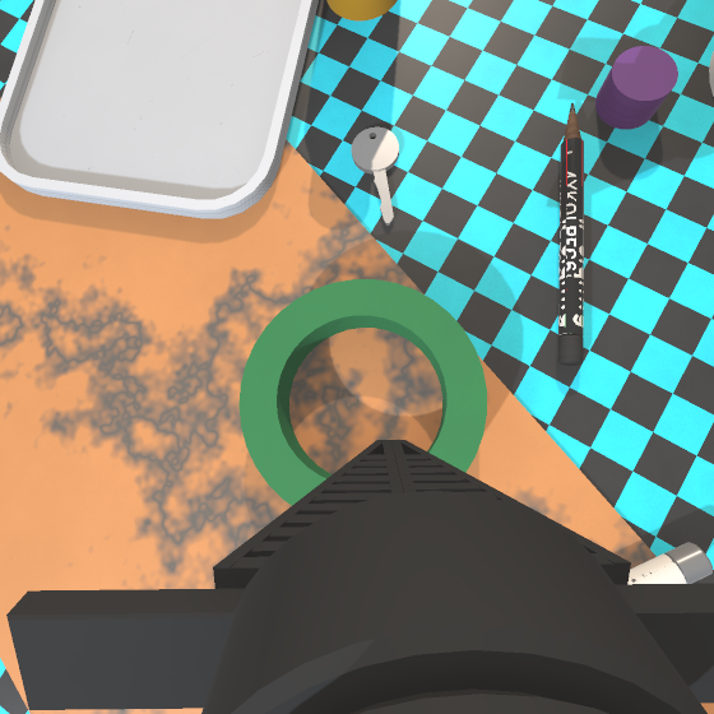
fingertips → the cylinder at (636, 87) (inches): 8.6
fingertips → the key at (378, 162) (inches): 6.8
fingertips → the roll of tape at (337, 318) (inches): 3.6
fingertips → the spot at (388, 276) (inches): 4.9
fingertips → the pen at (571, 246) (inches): 5.9
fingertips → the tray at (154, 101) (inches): 10.0
